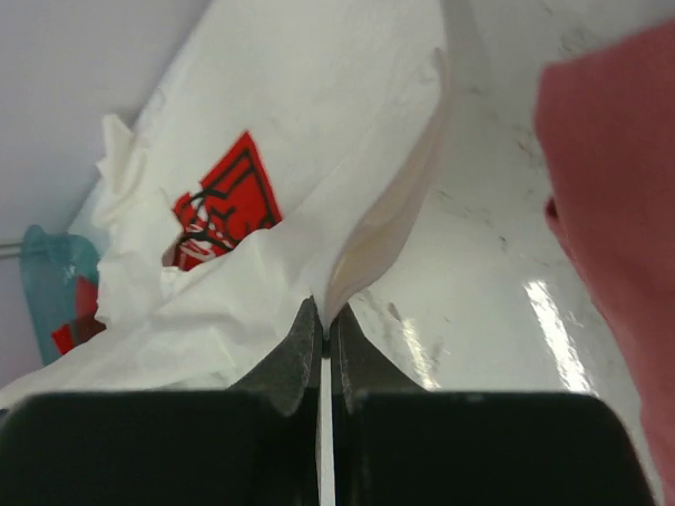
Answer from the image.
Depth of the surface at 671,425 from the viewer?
approximately 15.1 cm
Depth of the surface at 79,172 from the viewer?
approximately 63.2 cm
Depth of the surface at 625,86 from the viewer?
approximately 13.4 cm
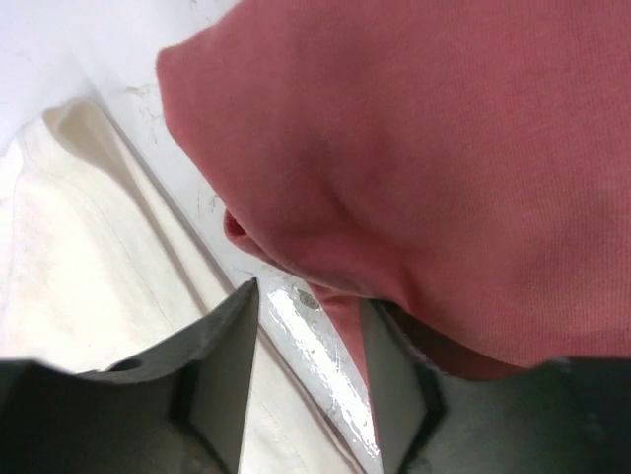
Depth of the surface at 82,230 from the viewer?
approximately 19.9 cm
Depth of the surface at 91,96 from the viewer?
approximately 18.7 cm
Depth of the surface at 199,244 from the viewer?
approximately 18.7 cm
